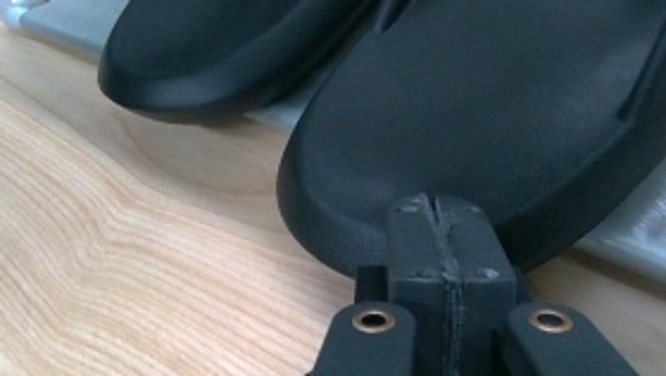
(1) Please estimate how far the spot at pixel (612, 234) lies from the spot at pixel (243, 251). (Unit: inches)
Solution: 4.4
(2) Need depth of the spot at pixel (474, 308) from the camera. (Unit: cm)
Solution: 7.4
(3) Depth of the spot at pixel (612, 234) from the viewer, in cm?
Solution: 13.1
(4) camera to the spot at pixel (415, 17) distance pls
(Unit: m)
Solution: 0.163
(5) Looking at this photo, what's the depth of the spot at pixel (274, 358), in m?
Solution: 0.148
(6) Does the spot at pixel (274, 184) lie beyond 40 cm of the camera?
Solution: no
